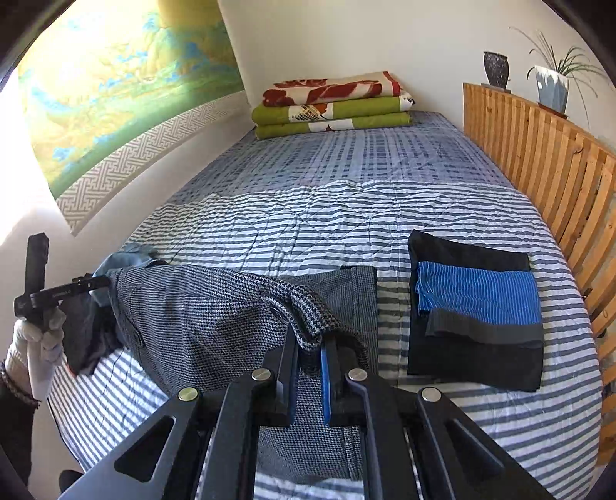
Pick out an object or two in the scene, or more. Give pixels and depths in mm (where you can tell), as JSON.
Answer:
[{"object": "striped quilt", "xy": [308, 227], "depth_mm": 515}, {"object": "wooden slatted rail", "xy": [547, 169]}]

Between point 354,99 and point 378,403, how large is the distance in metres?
1.303

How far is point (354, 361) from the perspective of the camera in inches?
3.51

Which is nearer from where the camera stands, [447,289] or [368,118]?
[447,289]

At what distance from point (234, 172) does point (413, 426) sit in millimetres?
1064

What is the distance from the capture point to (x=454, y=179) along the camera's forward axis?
57.5cm

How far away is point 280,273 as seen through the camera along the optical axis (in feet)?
1.422

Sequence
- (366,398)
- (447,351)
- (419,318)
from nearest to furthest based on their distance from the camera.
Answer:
(366,398), (447,351), (419,318)

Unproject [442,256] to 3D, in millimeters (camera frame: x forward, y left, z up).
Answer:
(341, -216, 10)

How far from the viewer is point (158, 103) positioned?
2.412 feet

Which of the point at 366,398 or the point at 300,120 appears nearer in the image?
the point at 366,398

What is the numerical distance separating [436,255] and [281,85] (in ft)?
4.468

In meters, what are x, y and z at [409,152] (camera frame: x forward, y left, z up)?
(0.756, -0.376, 0.410)

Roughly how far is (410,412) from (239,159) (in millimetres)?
1258

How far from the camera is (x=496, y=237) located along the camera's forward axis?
1.224 ft

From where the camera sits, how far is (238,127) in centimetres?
141.6

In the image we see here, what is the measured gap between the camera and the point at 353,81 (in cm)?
103.3

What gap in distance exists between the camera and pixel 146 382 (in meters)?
0.314
